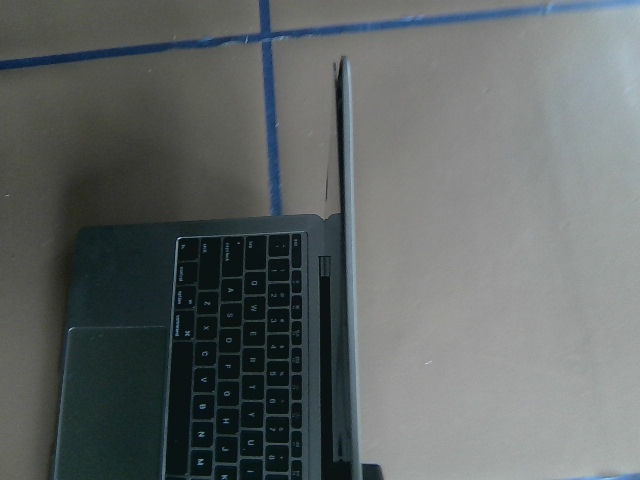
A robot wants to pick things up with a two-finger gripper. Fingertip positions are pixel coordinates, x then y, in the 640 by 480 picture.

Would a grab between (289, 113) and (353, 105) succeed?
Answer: No

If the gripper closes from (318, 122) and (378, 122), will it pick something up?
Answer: No

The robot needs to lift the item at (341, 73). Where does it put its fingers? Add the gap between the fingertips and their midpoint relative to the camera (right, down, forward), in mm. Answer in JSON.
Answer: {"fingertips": [[311, 220], [378, 211]], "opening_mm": 39, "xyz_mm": [14, -16, 271]}

